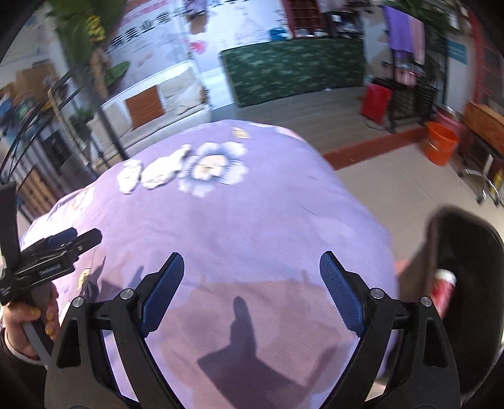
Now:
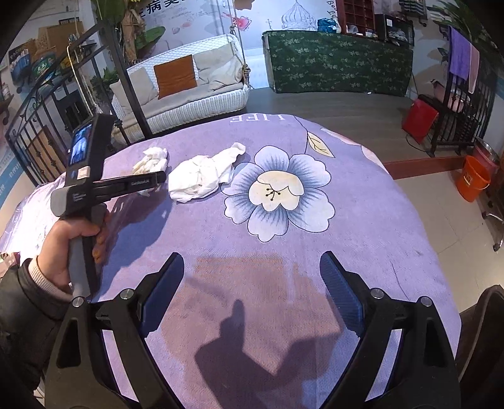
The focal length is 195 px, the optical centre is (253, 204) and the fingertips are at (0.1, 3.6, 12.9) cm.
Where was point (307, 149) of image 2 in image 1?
[231, 137]
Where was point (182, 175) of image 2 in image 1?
[150, 171]
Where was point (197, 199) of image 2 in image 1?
[161, 185]
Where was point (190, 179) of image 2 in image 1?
[155, 172]
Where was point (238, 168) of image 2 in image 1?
[186, 159]
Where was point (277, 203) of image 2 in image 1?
[210, 174]
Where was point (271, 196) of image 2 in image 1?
[207, 170]
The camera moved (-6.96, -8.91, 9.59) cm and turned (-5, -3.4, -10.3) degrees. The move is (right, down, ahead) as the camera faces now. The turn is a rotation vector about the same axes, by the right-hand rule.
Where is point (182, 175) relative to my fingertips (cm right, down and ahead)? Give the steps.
In image 1: (150, 171)
Lens distortion: too large to triangulate
Depth by eye ≈ 24.8 cm
Right of the camera ≈ -9.5 cm
Down from the camera ≈ -3.9 cm
From the fingertips = (right, down, depth) - fingertips = (-9.5, -3.9, 24.8) - (0.1, 3.6, 12.9) = (-9.6, -7.5, 11.9) cm
Between the fingers? no
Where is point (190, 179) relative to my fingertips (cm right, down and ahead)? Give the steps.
In image 1: (155, 172)
Lens distortion: too large to triangulate
Depth by eye ≈ 24.4 cm
Right of the camera ≈ -8.2 cm
Down from the camera ≈ -3.2 cm
From the fingertips = (right, down, depth) - fingertips = (-8.2, -3.2, 24.4) - (0.1, 3.6, 12.9) = (-8.3, -6.8, 11.5) cm
Between the fingers? no
